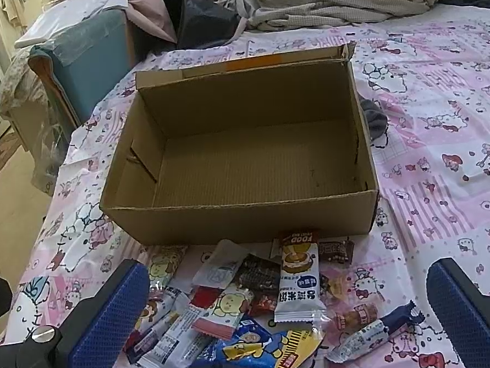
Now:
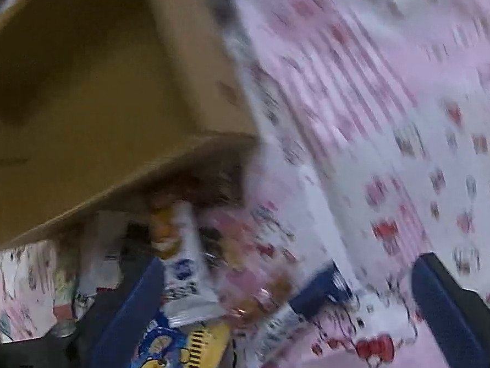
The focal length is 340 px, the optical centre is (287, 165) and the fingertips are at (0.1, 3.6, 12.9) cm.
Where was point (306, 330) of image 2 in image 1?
[383, 344]
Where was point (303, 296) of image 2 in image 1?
[390, 316]
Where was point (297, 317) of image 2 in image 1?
[383, 328]
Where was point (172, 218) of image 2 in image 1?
[307, 250]
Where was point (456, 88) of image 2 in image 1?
out of view
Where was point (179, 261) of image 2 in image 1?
[305, 276]
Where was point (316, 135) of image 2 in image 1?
[410, 233]
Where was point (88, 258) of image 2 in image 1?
[195, 266]
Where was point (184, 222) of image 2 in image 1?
[314, 255]
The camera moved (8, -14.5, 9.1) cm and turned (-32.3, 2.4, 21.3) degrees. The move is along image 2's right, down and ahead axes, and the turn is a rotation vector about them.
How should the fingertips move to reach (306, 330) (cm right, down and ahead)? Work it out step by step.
In image 1: (383, 344)
Lens distortion: noticeable, but triangulation still works here
With the camera's turn undone = (383, 344) rotated by (32.3, -2.4, -21.3) degrees = (379, 102)
Parallax in y = 102 - 330 = -228 px
Pixels from centre = 102 - 165 = -63 px
Depth = (focal length · move down - pixels from centre · move ahead) / parallax = (340 · (-14.5) - (-63) · 9.1) / (-228) = (-4930 - (-573.3)) / (-228) = -4356.7 / (-228) = 19.1 cm
Right of the camera ≈ 1.2 cm
Down from the camera ≈ 10.1 cm
From the fingertips = (right, down, depth) - fingertips = (1.2, 10.1, 19.1) - (0.1, 3.6, 12.9) = (1.1, 6.5, 6.2) cm
Between the fingers? no
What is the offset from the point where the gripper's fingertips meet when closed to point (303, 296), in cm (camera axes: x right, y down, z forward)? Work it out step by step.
In image 1: (390, 316)
Lens distortion: noticeable, but triangulation still works here
With the camera's turn undone = (390, 316) rotated by (32.3, -2.4, -21.3) degrees = (380, 77)
Parallax in y = 77 - 296 = -219 px
Pixels from centre = 77 - 165 = -88 px
Depth = (focal length · move down - pixels from centre · move ahead) / parallax = (340 · (-14.5) - (-88) · 9.1) / (-219) = (-4930 - (-800.8)) / (-219) = -4129.2 / (-219) = 18.9 cm
Right of the camera ≈ 1.0 cm
Down from the camera ≈ 7.7 cm
From the fingertips = (right, down, depth) - fingertips = (1.0, 7.7, 18.9) - (0.1, 3.6, 12.9) = (0.9, 4.1, 6.0) cm
Between the fingers? no
